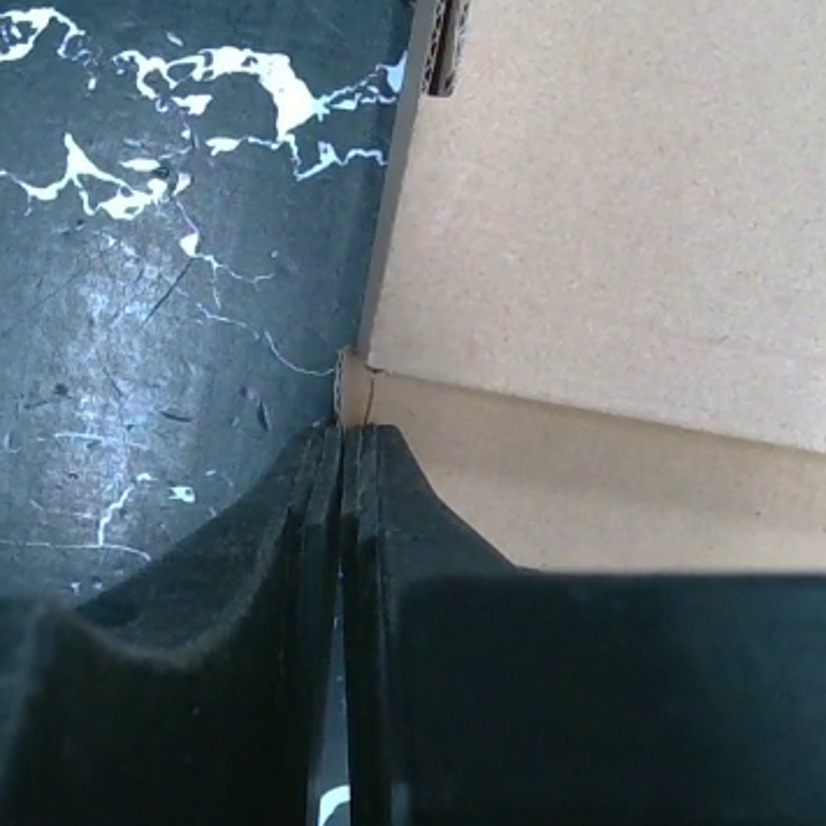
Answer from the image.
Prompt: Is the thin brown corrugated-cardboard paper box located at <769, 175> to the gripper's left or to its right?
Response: That's right.

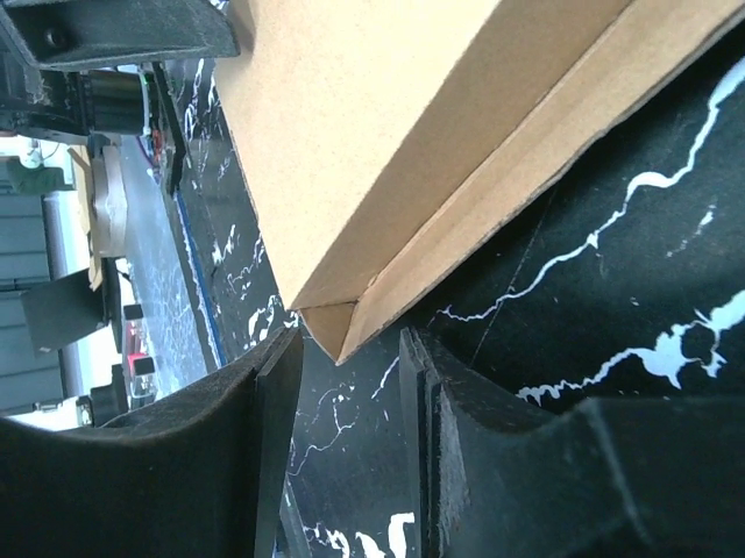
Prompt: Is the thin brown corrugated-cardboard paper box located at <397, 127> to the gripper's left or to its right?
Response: That's right.

